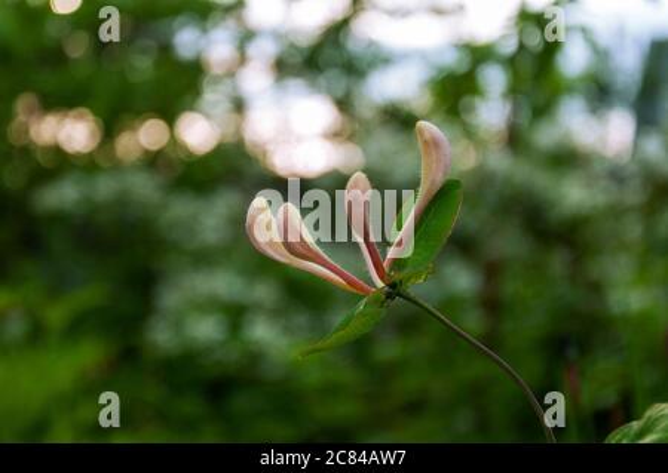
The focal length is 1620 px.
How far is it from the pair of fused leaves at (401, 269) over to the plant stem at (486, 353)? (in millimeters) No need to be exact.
Approximately 39 millimetres
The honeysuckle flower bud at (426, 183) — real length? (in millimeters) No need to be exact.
Approximately 35 millimetres
